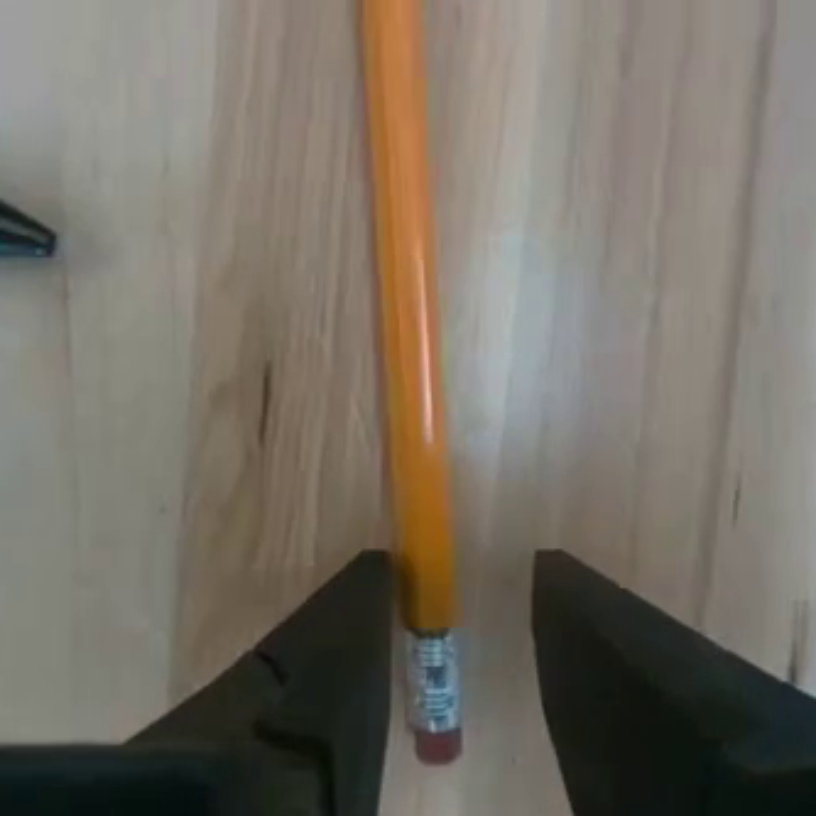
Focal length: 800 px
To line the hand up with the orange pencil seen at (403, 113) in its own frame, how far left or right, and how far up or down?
0.008m left / 0.060m up.
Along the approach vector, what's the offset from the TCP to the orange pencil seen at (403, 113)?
0.017m.
